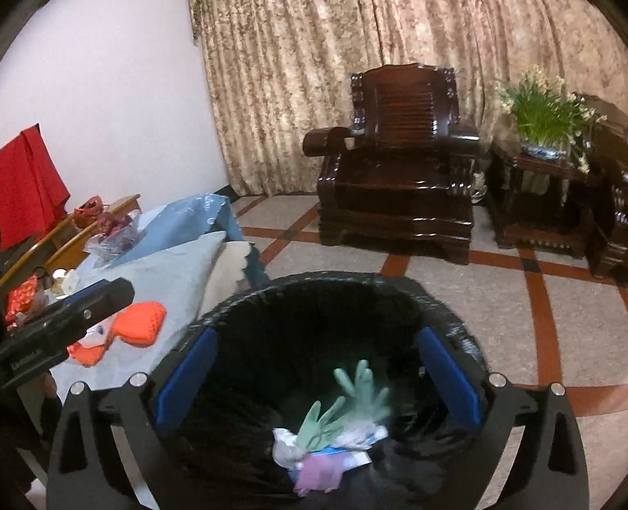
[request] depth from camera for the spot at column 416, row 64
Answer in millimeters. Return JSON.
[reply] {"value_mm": 1161}
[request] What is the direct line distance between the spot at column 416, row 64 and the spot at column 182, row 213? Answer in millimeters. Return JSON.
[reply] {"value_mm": 1594}
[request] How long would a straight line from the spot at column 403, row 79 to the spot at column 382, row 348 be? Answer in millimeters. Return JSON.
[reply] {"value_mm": 1634}
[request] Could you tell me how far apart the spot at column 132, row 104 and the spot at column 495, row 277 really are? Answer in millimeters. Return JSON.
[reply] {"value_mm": 2727}
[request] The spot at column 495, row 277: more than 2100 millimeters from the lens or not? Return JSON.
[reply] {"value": false}
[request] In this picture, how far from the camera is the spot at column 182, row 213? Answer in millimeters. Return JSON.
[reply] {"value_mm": 855}
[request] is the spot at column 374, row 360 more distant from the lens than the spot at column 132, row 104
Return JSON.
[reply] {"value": false}
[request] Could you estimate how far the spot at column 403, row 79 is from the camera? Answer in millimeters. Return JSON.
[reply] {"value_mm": 1243}
